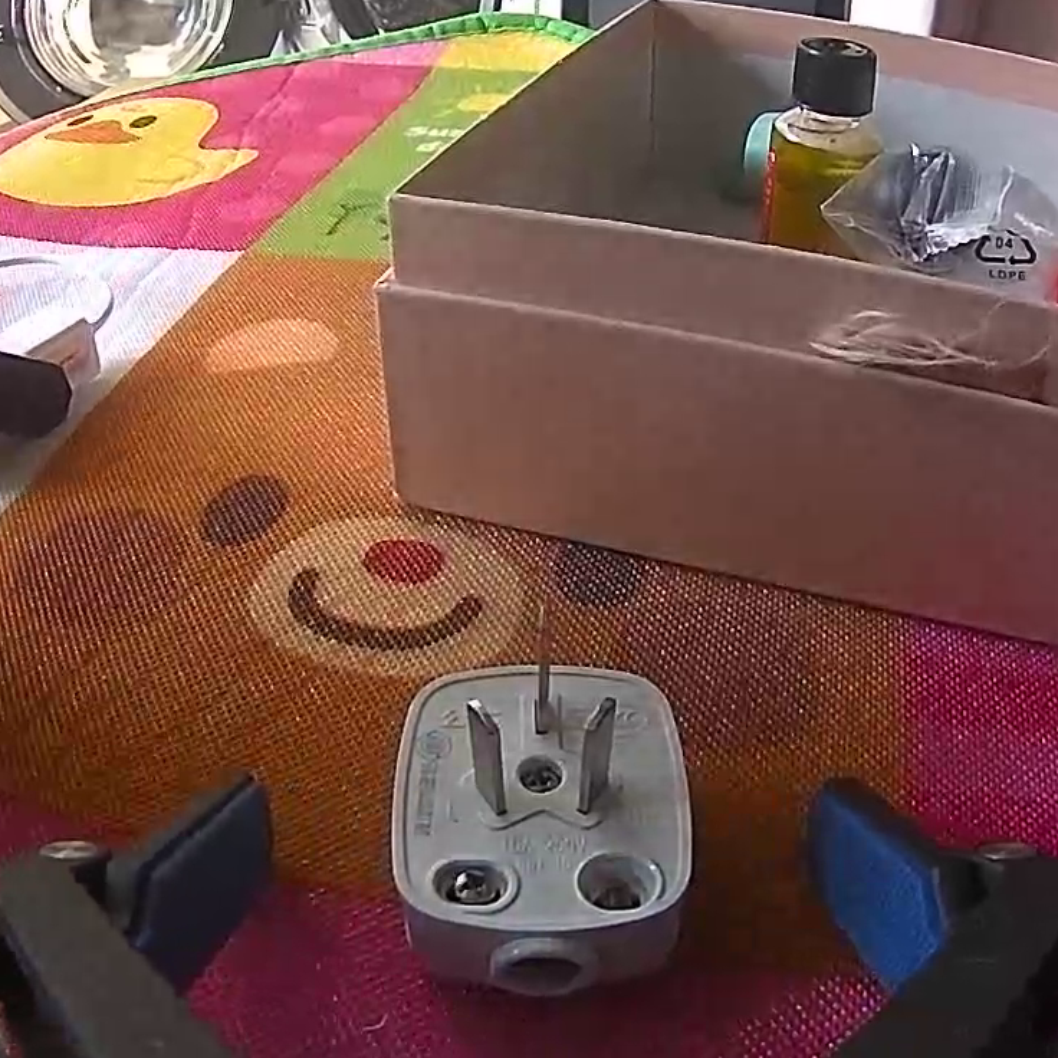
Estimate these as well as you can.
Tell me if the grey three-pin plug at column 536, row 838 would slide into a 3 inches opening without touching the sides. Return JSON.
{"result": true}
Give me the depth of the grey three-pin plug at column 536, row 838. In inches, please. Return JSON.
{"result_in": 4.9}
